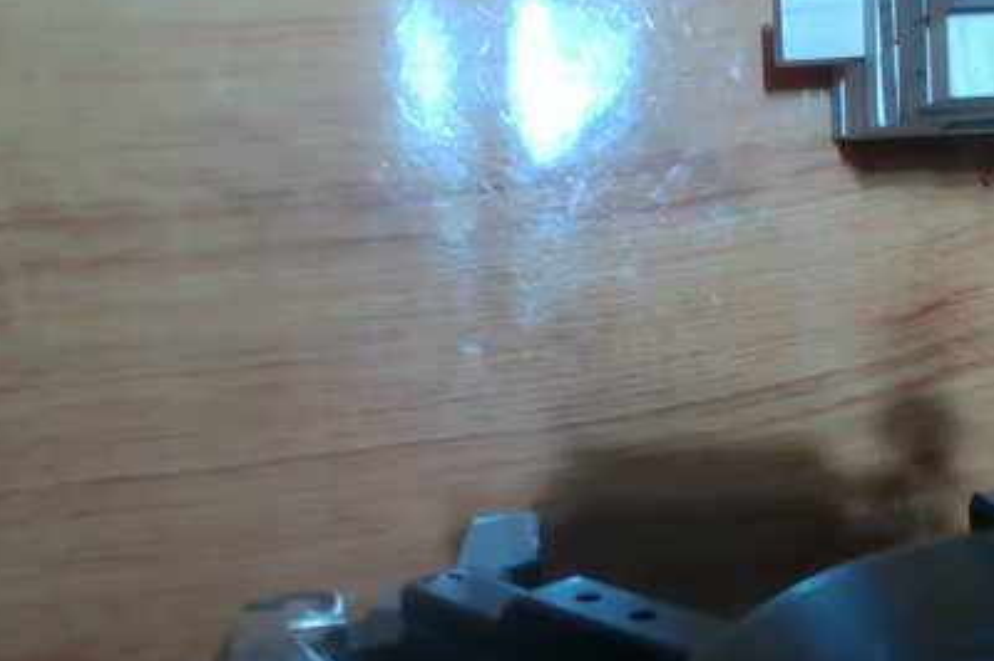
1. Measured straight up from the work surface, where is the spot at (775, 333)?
0.000 m
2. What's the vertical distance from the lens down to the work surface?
0.426 m
